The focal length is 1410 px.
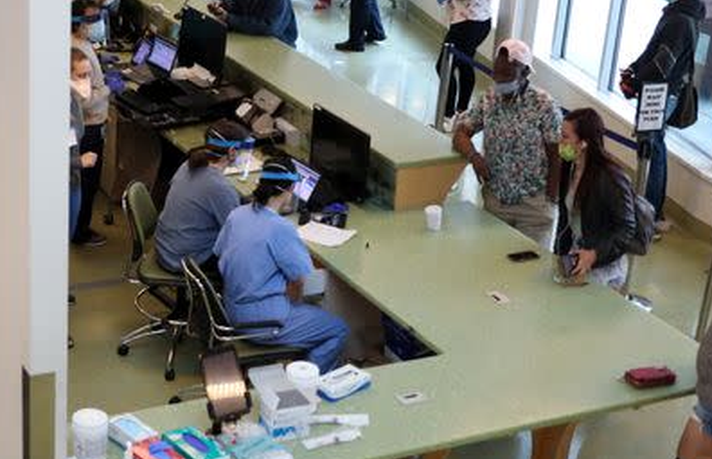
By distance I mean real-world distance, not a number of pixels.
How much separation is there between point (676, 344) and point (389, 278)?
1.36 m

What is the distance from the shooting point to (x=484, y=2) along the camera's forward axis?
11112mm

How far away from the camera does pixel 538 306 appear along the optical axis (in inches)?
261

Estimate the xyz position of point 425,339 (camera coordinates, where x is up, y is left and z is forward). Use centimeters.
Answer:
(-48, -30, 622)

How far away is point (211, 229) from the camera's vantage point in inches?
285

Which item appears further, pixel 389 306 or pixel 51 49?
pixel 389 306

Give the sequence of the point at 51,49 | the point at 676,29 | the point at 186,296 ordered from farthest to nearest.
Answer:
1. the point at 676,29
2. the point at 186,296
3. the point at 51,49

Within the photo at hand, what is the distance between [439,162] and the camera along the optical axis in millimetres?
7604

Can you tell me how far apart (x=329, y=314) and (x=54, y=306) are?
106 inches

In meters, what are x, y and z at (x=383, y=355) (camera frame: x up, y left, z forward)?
(-0.66, -0.14, 7.39)

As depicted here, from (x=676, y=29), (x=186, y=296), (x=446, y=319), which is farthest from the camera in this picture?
(x=676, y=29)

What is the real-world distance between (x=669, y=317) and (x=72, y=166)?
3598 millimetres

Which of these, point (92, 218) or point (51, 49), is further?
point (92, 218)

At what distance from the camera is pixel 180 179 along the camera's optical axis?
725 centimetres

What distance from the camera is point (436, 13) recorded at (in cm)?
1390

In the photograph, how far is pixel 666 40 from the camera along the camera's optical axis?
29.9 feet

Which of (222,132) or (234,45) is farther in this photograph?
(234,45)

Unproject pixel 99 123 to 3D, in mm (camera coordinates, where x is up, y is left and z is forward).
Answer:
(639, 1539, 8413)

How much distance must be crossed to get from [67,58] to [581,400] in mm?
2707

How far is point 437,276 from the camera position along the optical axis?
22.6 feet

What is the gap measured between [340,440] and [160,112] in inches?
151

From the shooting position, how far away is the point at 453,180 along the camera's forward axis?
25.2 ft

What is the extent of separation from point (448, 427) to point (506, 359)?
2.25 feet
